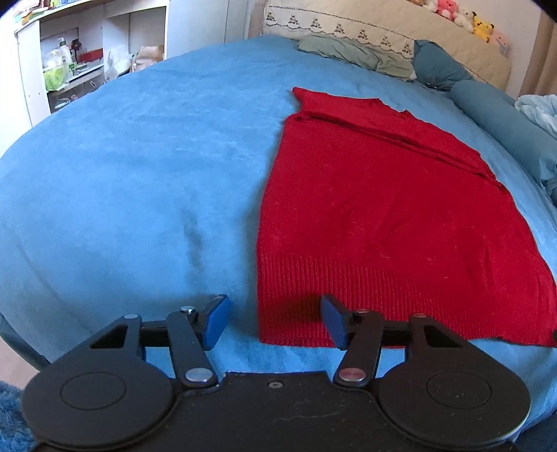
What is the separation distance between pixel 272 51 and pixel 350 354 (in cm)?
108.8

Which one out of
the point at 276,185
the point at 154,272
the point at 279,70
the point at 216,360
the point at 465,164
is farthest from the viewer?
the point at 279,70

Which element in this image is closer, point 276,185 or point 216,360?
point 216,360

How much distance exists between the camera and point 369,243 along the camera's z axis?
0.189m

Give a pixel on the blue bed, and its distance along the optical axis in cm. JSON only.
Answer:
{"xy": [122, 167], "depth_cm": 21.6}

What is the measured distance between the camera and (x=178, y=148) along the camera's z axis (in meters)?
0.248

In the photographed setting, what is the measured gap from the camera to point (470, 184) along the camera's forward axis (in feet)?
1.058

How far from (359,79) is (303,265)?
0.842 meters

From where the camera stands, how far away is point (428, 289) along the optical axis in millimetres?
166

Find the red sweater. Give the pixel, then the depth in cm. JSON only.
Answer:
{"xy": [376, 208], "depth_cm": 22.5}

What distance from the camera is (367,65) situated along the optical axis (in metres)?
0.990

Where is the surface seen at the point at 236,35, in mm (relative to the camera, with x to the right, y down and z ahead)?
(-276, -1401, 1296)

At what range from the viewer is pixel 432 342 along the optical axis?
0.262 feet

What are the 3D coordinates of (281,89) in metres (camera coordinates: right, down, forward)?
(0.008, -0.312, 0.452)

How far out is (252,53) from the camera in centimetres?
71.6

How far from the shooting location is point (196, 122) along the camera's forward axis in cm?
29.5

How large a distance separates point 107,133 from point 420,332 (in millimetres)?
371

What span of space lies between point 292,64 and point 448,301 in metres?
0.815

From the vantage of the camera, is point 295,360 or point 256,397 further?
point 295,360
